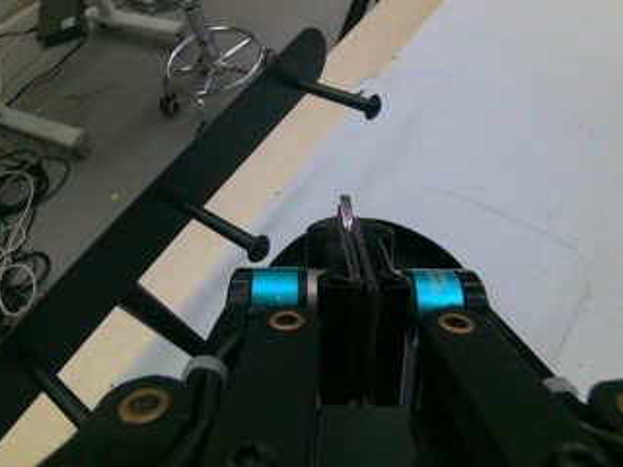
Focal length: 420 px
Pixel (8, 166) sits 1416 millimeters from the camera.
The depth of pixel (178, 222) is 150 millimeters.
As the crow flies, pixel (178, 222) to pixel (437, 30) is 416 millimeters.
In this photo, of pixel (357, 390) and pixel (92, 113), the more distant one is pixel (92, 113).
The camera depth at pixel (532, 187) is 341 millimeters.
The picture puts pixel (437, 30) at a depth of 455 millimeters.
